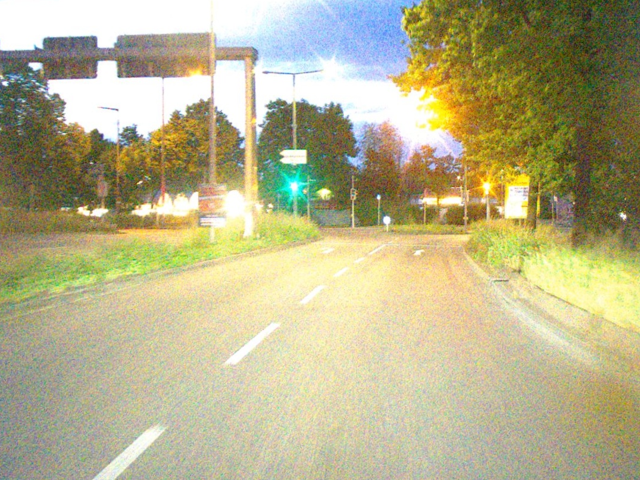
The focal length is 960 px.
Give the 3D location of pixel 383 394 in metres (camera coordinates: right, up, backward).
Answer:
(0.51, -1.19, -7.82)

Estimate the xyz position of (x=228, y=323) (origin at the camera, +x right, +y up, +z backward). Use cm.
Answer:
(-116, -101, -1238)

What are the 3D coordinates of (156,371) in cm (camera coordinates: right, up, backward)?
(-147, -113, -887)

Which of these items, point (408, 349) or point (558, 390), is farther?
point (408, 349)

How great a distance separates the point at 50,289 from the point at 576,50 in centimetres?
1179

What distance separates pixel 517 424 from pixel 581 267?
6329mm

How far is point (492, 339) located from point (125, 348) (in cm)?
422

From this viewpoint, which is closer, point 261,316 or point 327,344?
point 327,344

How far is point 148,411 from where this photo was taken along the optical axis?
7.07m

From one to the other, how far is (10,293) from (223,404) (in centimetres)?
598

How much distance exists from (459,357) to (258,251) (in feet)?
67.5

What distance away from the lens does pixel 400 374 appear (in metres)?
8.79

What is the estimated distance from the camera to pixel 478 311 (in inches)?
561

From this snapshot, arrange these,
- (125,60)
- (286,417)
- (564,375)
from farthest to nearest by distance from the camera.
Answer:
1. (125,60)
2. (564,375)
3. (286,417)

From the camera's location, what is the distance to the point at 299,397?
7800 millimetres

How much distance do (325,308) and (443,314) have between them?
1776 millimetres

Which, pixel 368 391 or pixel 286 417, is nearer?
pixel 286 417

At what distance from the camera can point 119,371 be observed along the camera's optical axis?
878cm

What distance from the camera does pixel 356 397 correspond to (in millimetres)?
7763

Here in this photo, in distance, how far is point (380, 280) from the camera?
19.7 m

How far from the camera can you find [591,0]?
18.2 m

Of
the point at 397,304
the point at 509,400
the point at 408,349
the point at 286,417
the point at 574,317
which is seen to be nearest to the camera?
the point at 286,417

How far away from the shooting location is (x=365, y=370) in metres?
8.99
